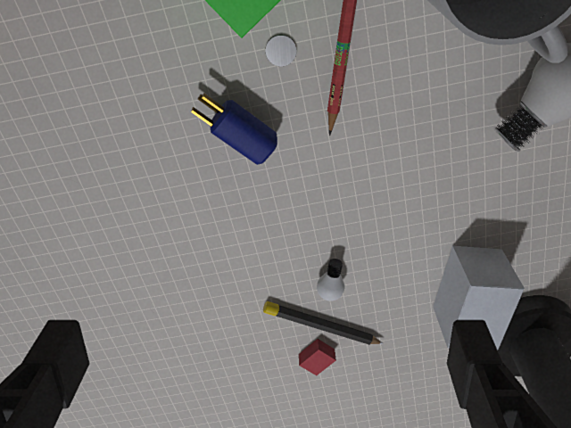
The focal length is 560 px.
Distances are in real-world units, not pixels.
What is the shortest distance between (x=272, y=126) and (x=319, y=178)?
0.06 metres

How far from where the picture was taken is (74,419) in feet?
1.90

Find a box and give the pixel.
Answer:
(477,291)

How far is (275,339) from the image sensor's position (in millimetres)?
525

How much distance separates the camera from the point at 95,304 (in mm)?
497

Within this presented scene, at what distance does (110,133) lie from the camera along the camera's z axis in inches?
16.09

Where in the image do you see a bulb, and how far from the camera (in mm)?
(558, 93), 352 mm

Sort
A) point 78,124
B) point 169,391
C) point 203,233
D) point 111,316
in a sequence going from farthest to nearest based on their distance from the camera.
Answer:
point 169,391
point 111,316
point 203,233
point 78,124

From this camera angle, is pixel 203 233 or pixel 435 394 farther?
pixel 435 394

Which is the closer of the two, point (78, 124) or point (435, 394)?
point (78, 124)

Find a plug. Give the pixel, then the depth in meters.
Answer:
[239,129], 0.380 meters

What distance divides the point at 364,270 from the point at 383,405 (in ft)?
0.60

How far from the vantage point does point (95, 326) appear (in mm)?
511

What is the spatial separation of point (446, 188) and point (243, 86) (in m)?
0.18

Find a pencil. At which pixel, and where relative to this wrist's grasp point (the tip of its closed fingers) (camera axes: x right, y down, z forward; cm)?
[341,61], offset (4.2, -13.5, 23.6)

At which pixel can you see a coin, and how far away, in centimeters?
(280,50), 37.6 centimeters

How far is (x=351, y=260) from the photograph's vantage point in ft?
1.56

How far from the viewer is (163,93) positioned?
39.3 cm

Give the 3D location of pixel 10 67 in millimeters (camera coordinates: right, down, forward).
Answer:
(-185, -99, 382)

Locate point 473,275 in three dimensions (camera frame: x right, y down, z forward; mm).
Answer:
(149, 48, 436)

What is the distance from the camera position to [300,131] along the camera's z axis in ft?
1.35

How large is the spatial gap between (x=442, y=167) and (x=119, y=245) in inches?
10.53
